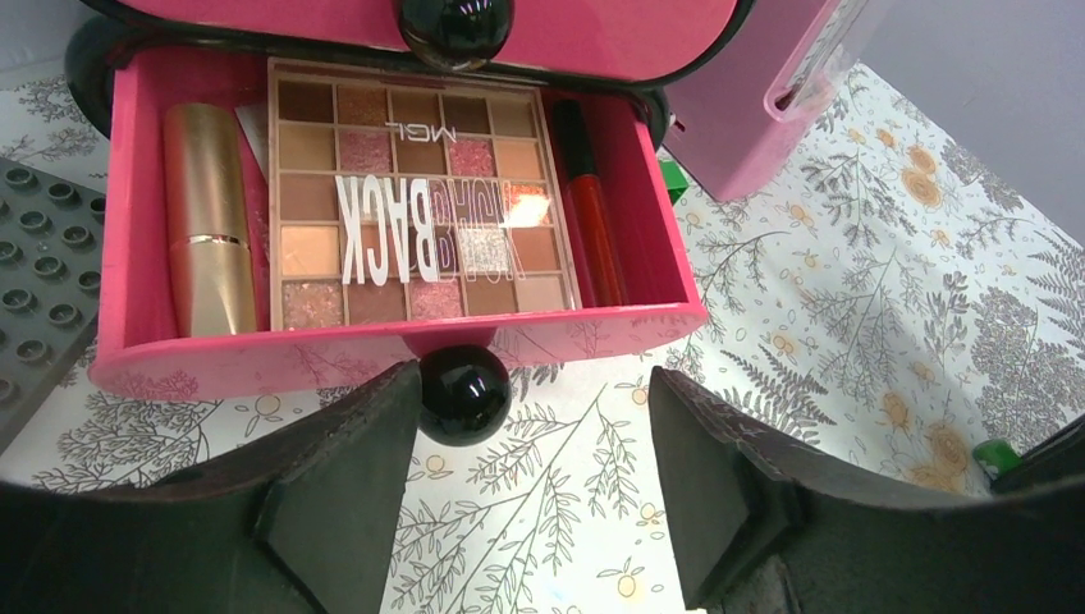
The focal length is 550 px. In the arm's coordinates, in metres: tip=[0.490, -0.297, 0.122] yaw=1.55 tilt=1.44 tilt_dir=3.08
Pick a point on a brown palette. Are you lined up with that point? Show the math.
Brown palette: pixel (445, 133)
Spot straight below the gripper: (465, 480)
Gap right in the picture ~ -0.033 m
Gap up in the picture ~ 0.102 m
Picture right, in the arm's axes = (cos(yaw), sin(yaw)) = (cos(1.55), sin(1.55)) = (0.021, 1.000)
Picture up, in the arm's axes = (-sin(yaw), cos(yaw)) = (-1.000, 0.021)
Move = gap right * picture right + gap up * picture up = -0.033 * (0.021, 1.000) + 0.102 * (-1.000, 0.021) = (-0.103, -0.031) m
Target = tip + move = (0.490, -0.297) + (-0.103, -0.031) = (0.387, -0.328) m
Length of the move = sqrt((-0.103)**2 + (-0.031)**2) = 0.108 m
Lined up (within 0.02 m)? 0.108 >= 0.02, so no
